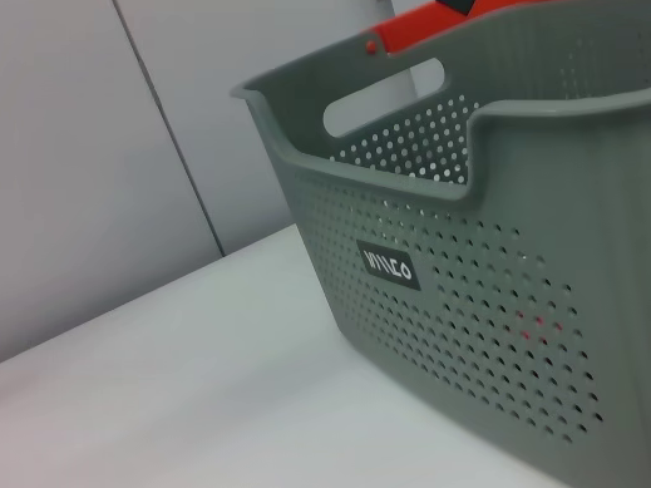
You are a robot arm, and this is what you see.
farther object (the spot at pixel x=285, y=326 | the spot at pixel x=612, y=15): spot at pixel x=285, y=326
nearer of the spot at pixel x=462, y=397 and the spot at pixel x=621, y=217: spot at pixel x=621, y=217
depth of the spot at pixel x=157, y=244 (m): 0.814
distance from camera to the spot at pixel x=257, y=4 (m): 0.788
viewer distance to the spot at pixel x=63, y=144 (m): 0.758
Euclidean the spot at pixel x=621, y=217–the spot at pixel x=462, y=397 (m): 0.177
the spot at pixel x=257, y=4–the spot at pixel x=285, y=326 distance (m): 0.362
